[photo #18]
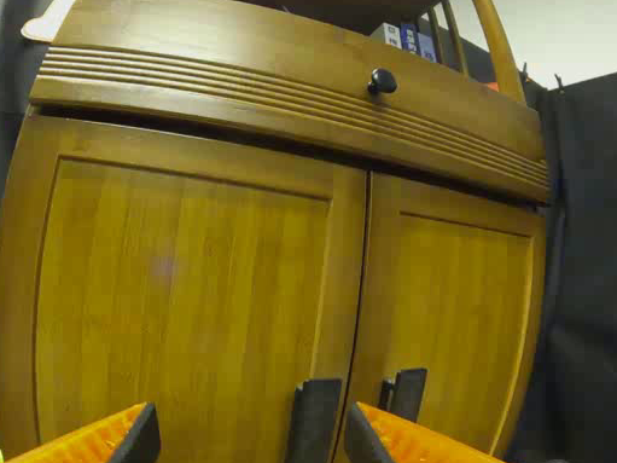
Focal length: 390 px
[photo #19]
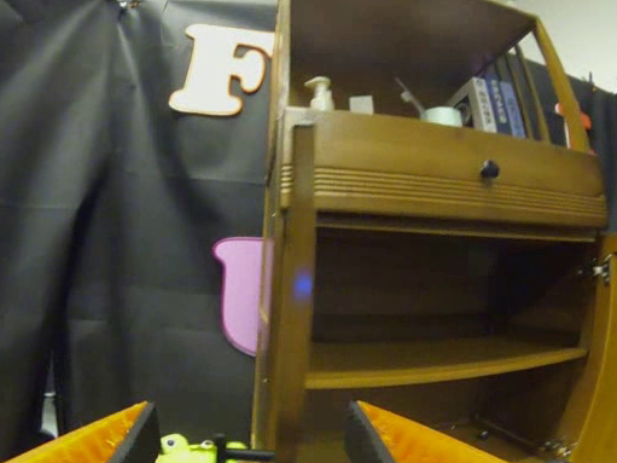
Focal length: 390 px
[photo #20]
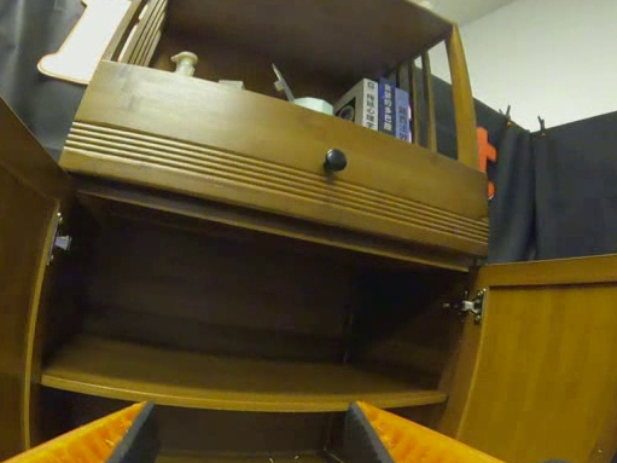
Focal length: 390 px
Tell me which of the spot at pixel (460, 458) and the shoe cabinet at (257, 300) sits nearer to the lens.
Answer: The spot at pixel (460, 458)
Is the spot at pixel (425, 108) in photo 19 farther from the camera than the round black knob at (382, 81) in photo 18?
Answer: Yes
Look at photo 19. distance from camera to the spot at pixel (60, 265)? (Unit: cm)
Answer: 51.3 cm
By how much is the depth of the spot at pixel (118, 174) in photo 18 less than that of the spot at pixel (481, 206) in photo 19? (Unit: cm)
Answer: 22.9 cm
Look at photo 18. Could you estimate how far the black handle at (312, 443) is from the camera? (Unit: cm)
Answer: 24.4 cm
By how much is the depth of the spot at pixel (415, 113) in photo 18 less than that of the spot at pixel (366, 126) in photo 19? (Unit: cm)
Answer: 12.6 cm
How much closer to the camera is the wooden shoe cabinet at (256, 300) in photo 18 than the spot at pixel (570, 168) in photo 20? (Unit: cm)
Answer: 74.9 cm
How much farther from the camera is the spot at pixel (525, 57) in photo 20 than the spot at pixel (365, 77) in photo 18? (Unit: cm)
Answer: 99.0 cm
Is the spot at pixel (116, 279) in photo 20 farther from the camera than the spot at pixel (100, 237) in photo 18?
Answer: Yes
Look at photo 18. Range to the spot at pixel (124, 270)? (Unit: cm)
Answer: 22.7 cm
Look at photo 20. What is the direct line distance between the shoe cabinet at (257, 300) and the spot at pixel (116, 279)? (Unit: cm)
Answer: 25.3 cm
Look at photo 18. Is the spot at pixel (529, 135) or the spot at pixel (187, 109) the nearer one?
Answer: The spot at pixel (187, 109)
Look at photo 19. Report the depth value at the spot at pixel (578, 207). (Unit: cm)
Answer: 49.0 cm
